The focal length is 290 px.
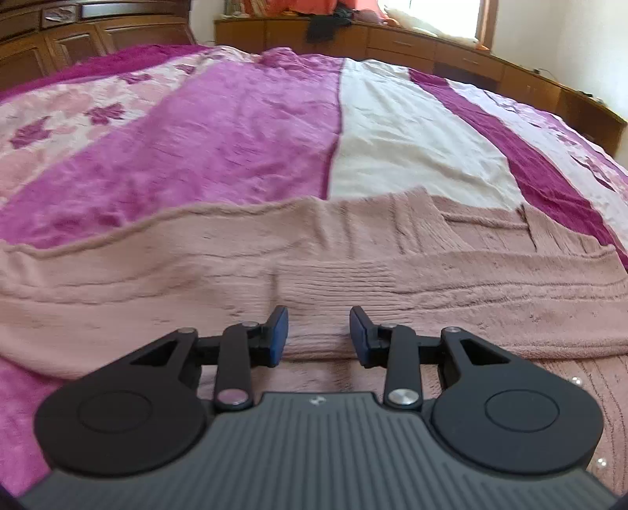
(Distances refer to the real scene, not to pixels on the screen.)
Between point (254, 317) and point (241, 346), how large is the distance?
0.086m

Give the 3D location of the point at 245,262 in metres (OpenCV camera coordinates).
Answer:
(-0.052, 0.014, 0.204)

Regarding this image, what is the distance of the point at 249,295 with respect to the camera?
0.587ft

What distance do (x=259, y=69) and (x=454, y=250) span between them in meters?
0.883

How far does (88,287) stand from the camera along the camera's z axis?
16.4 centimetres

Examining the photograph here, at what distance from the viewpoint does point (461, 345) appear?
0.084 meters

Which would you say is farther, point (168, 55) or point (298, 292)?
point (168, 55)

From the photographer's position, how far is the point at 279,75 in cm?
76.1

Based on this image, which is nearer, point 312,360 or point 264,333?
point 264,333

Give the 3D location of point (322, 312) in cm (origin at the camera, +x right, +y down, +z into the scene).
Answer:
(0.2, 4.1, 17.0)

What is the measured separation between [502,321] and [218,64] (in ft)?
2.892

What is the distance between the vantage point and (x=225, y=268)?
192 mm

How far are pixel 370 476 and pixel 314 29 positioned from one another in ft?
7.473

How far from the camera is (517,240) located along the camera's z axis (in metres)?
0.261

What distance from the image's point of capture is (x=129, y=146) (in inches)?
13.27

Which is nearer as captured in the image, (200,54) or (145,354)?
(145,354)

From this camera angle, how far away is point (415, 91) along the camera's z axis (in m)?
0.761
